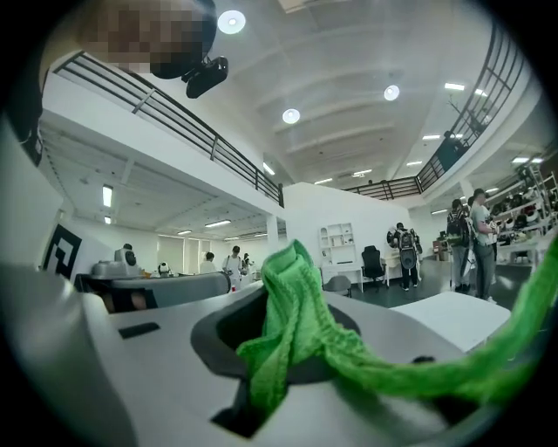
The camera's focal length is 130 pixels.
1. What's farther from the viewpoint: the spot at x=158, y=186 or the spot at x=374, y=271?
spot at x=374, y=271
2. For the spot at x=372, y=224 and the spot at x=231, y=197, how much farther from the camera is the first in centimeters? Roughly is fine. Number only.
79
3. i need the depth for the spot at x=276, y=140
Give it in centimeters. Roughly is fine. Number only.
509
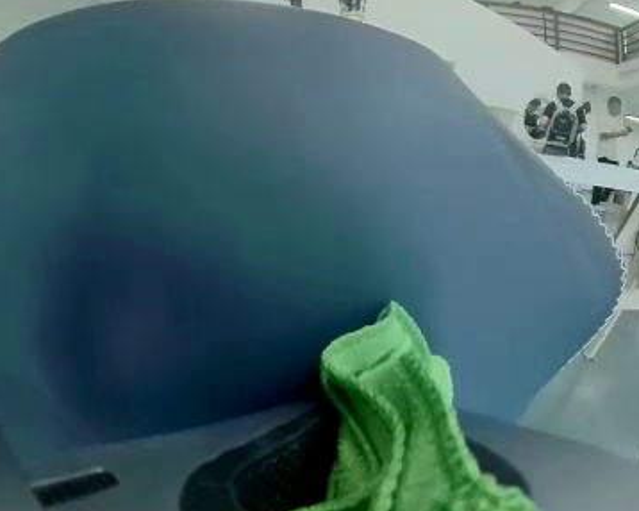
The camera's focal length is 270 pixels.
4. What's farther from the viewpoint: the spot at x=448, y=31 or the spot at x=547, y=395?
spot at x=448, y=31
5. i need the depth for the spot at x=561, y=77
Give it in centimeters. Roughly is fine. Number only.
236
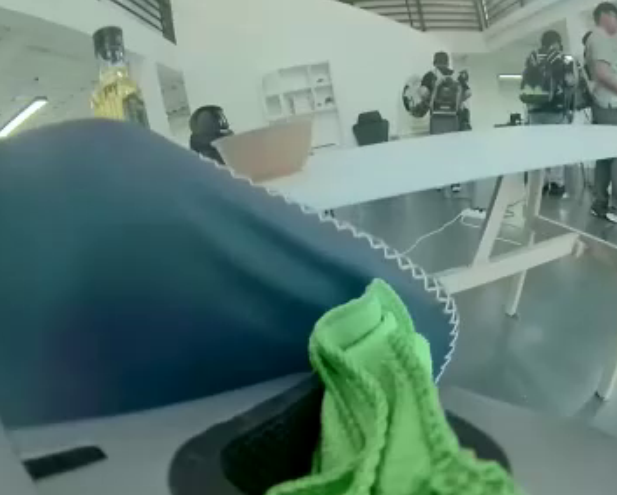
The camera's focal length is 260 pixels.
6. What's farther from the viewpoint: the spot at x=581, y=336 or the spot at x=249, y=30?
spot at x=249, y=30
7. i need the depth for the spot at x=193, y=58
Give it in centimeters. Roughly is fine. Number only.
311
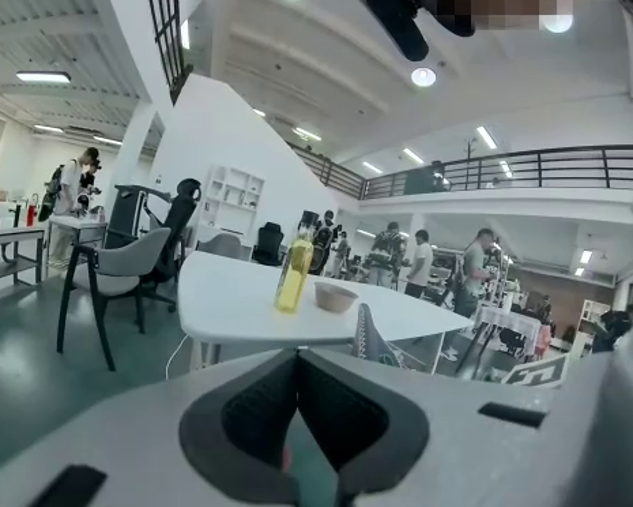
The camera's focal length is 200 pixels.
8. What's farther from the viewpoint: the spot at x=316, y=206 or the spot at x=364, y=201?
spot at x=364, y=201
9. i need the depth for the spot at x=161, y=94
Give it in centimeters. Roughly is fine. Number only.
202
